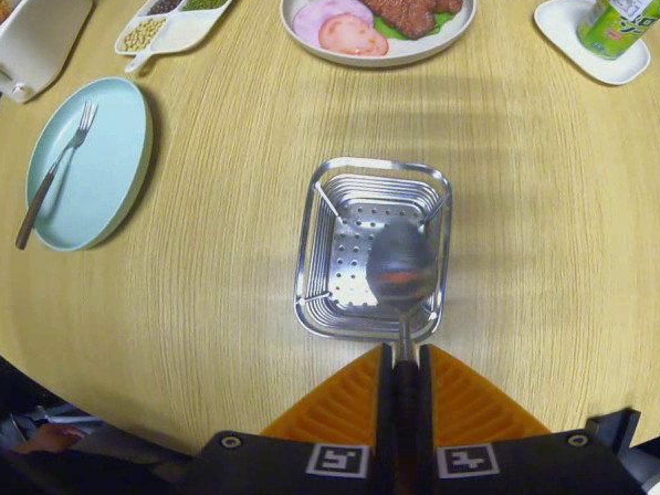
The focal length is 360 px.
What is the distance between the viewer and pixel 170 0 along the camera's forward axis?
1.099 feet

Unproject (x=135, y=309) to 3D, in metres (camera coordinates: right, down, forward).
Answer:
(-0.190, 0.073, 0.310)

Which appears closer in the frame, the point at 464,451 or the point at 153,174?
the point at 464,451

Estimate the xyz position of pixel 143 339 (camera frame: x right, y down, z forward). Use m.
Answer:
(-0.184, 0.105, 0.307)

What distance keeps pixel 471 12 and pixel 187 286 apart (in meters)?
0.382

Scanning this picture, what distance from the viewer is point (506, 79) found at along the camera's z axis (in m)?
0.265

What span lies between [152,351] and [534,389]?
1.118 ft

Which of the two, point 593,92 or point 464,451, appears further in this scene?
point 593,92

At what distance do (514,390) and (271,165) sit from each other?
0.971 ft

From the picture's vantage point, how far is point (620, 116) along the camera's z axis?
0.800ft

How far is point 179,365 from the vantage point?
0.300 meters

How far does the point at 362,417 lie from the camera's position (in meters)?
0.095

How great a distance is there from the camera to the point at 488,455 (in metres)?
0.064

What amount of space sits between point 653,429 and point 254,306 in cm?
42.9

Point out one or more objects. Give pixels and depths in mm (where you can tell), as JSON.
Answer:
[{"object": "cutlery holder", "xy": [348, 252], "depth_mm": 272}, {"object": "plate", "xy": [105, 174], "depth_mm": 315}, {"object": "fork", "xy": [40, 197]}, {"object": "worktop", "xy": [576, 212], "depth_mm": 251}, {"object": "bottle", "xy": [631, 2], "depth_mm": 155}]

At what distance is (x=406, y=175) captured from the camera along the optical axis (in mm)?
268

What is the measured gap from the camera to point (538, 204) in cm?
25.8
